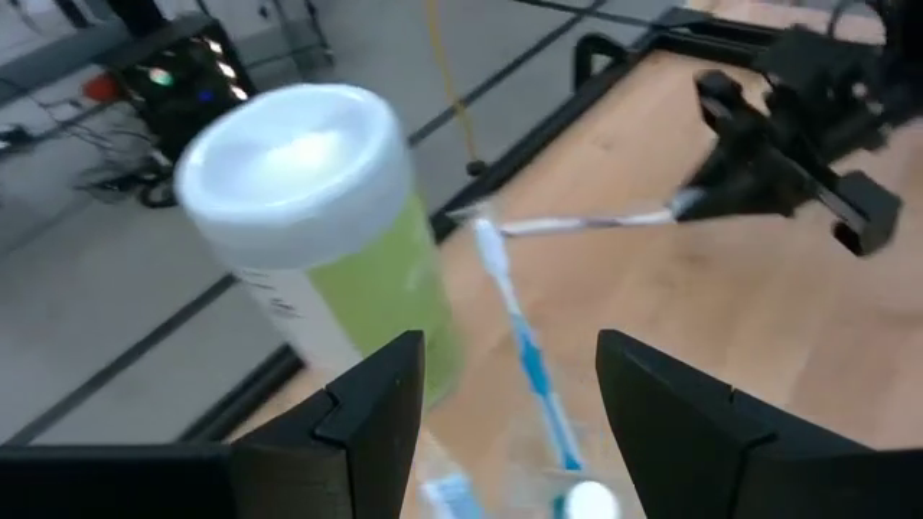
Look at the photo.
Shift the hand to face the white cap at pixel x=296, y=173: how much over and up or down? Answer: left 82 millimetres, up 24 millimetres
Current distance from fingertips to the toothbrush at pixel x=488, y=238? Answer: 145 millimetres
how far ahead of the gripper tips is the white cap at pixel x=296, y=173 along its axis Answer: 102 millimetres
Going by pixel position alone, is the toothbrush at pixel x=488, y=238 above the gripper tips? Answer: yes
